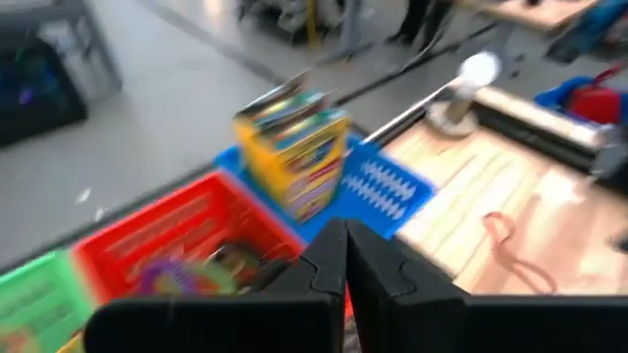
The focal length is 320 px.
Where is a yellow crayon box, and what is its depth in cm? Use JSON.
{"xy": [290, 130], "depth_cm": 23.3}
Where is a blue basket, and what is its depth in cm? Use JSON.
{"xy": [383, 192], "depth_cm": 29.5}
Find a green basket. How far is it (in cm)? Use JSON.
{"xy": [46, 307], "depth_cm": 20.5}
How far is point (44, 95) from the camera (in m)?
1.84
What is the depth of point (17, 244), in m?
1.37
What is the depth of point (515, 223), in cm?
48.9
